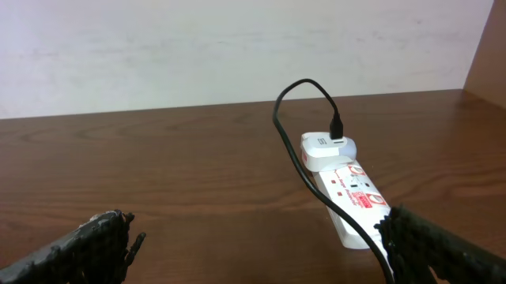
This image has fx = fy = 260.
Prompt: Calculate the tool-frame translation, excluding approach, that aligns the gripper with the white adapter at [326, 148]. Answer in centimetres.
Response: Shift 9.7 centimetres right and 7.7 centimetres down.

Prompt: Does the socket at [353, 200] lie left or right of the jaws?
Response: I'd say right.

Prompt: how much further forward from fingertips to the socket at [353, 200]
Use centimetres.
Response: Roughly 16.3 centimetres.

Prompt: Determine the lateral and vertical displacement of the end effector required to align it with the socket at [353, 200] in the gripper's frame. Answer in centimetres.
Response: Shift 11.4 centimetres right and 11.0 centimetres down.

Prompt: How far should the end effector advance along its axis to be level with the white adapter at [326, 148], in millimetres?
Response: 228 millimetres from the fingertips.

